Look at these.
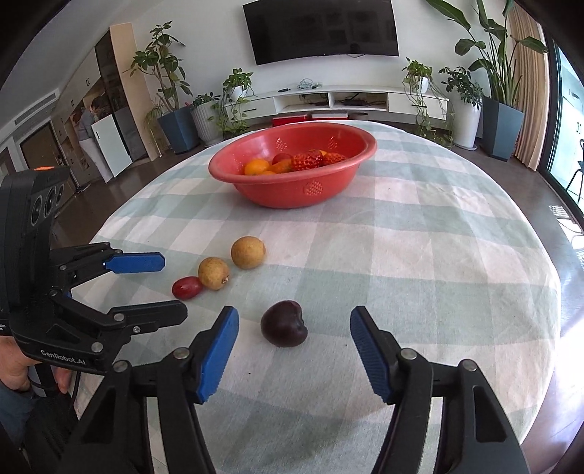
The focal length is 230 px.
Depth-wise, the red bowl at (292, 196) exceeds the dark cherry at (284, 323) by eight centimetres.
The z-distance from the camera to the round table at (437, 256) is sixteen centimetres.
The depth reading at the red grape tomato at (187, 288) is seventeen centimetres.
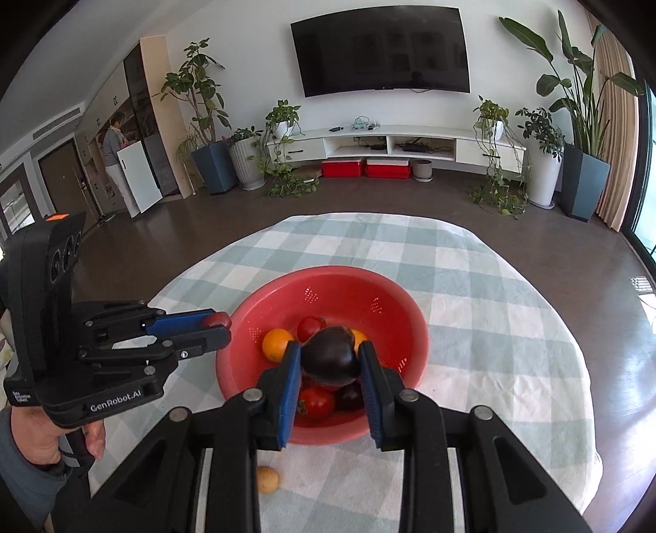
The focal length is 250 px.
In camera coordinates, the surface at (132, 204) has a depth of two hundred forty-five centimetres.
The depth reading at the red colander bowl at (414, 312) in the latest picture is twenty-two centimetres.
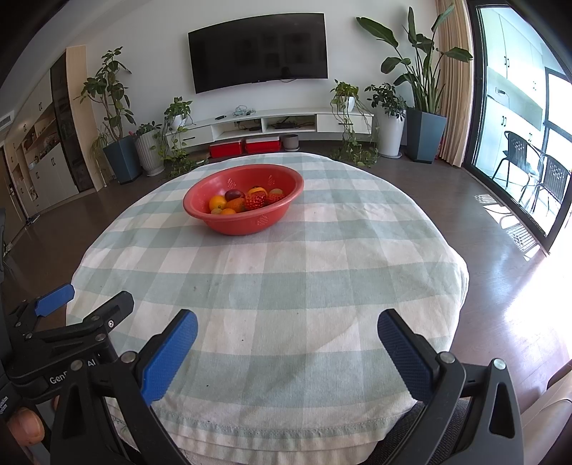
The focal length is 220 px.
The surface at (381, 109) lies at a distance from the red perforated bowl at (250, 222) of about two hundred seven centimetres.
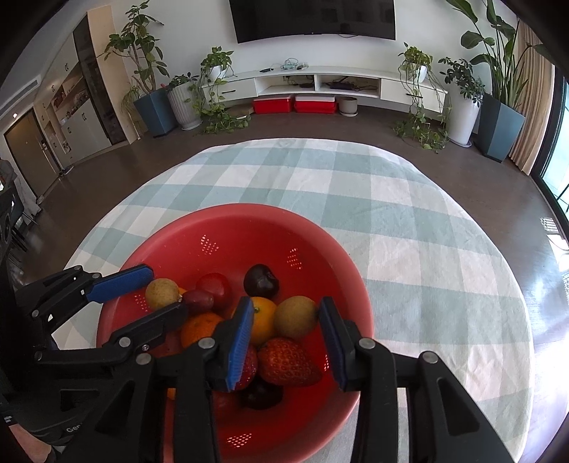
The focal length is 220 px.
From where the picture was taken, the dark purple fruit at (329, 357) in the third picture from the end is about eleven centimetres away.
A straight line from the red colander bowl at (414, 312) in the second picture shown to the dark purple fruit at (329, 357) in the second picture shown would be fourteen centimetres long.
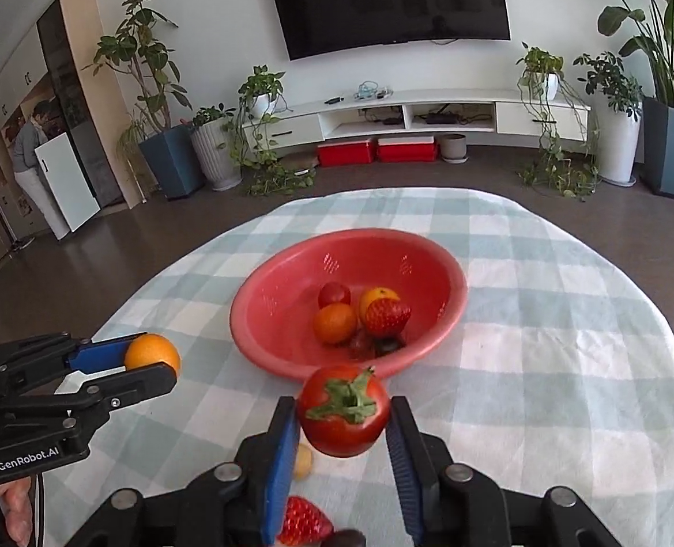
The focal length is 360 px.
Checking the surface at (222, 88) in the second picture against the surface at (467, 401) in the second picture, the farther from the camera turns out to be the surface at (222, 88) in the second picture.
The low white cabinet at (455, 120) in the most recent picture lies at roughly one hundred eighty-five centimetres from the camera.
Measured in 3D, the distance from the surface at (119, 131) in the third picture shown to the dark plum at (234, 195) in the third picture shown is two hundred sixty-one centimetres.
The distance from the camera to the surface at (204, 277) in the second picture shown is forty-one centimetres.
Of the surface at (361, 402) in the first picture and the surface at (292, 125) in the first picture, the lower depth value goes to the surface at (361, 402) in the first picture.
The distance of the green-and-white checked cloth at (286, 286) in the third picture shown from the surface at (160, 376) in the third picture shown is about twenty centimetres.
